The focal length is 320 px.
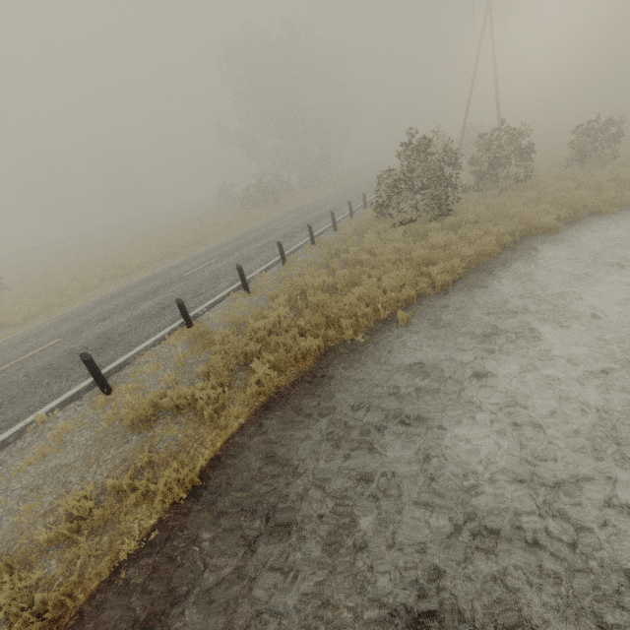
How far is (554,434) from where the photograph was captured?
434cm

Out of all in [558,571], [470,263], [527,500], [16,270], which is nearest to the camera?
[558,571]

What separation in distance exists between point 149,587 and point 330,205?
23.1 meters

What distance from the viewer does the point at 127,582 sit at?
3.69 meters

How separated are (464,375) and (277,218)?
20.6 meters

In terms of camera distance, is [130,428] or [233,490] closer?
[233,490]

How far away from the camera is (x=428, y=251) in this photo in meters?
10.1

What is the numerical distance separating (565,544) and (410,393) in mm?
2640

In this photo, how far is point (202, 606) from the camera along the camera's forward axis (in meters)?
3.35

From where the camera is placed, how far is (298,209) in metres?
25.3

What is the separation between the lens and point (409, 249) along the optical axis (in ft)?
35.2

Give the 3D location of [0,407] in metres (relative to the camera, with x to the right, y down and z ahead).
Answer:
(-6.98, 2.04, 6.99)

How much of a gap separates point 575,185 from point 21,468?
19.9 m

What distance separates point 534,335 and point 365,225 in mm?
9519

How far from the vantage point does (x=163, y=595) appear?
11.5ft

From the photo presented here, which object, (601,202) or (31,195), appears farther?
(31,195)

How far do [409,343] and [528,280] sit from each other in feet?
13.4

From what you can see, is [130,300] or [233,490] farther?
[130,300]

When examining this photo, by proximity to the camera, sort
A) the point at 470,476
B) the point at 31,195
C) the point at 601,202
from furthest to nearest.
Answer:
the point at 31,195
the point at 601,202
the point at 470,476

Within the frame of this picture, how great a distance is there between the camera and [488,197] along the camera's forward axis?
15.1 m
